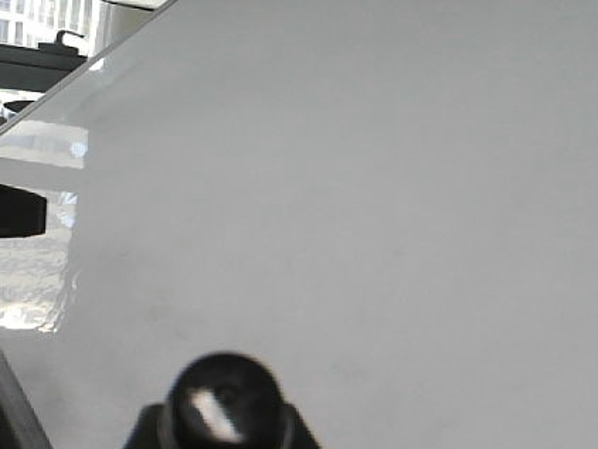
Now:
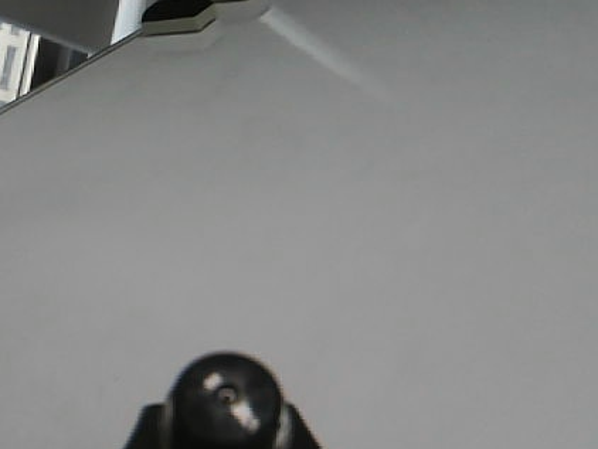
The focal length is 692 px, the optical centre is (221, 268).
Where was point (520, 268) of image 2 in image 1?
out of view
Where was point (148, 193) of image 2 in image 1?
[316, 73]
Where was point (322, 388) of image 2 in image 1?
[514, 249]
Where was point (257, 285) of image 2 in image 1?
[438, 154]
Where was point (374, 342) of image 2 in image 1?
[571, 201]
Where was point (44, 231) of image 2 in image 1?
[217, 120]
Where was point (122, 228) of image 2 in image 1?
[293, 110]
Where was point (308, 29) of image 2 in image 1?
out of view
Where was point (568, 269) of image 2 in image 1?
out of view
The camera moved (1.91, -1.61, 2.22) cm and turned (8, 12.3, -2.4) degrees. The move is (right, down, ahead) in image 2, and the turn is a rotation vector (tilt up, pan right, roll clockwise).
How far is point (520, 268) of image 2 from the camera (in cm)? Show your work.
In image 1: out of view, so can't triangulate
Estimated depth ≈ 40.8 cm
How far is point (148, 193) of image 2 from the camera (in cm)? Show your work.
In image 1: (316, 73)
Lens distortion: small
Corrected for the turn = (316, 73) rotated by (-8, -12.3, 2.4) degrees = (172, 176)
Parallax in x = 172 - 148 = 24 px
Pixels from centre = 172 - 221 = -49 px
Depth = (focal length × move right - pixels from centre × move ahead) / parallax = (692 × 1.91 - (-49) × 2.22) / 24 = (1321.72 - (-108.78)) / 24 = 1430.5 / 24 = 59.6 cm
